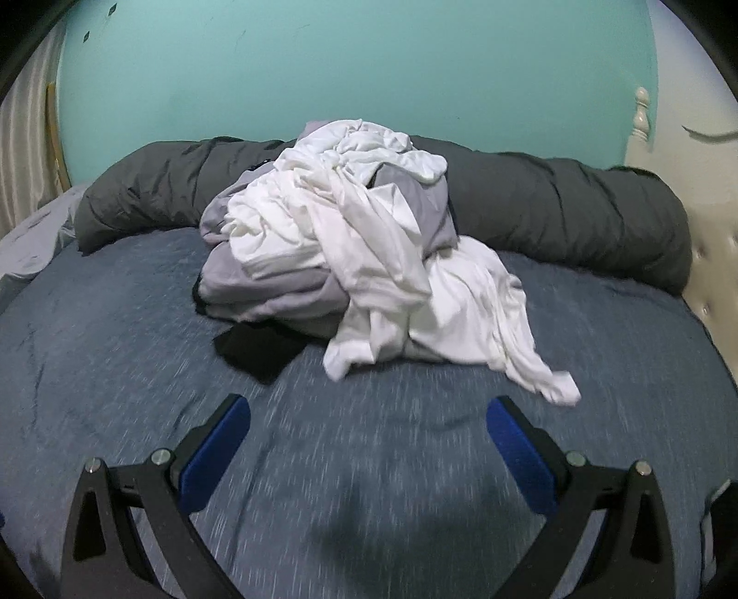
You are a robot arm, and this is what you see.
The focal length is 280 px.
Q1. Camera-to-rolled dark grey duvet at (567,207) range? Give it in centimeters. Format: JSON
A1. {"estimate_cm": 42.1}

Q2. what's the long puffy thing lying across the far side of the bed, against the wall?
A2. it's a rolled-up dark grey duvet.

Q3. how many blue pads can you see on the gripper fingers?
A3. there are two blue pads.

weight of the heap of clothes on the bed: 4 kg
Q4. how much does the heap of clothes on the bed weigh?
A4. 4 kg

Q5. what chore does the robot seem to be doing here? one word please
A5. laundry

Q6. Is distance camera to the blue bedspread at (369,460) smaller than 11 centimetres? Format: JSON
A6. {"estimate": false}

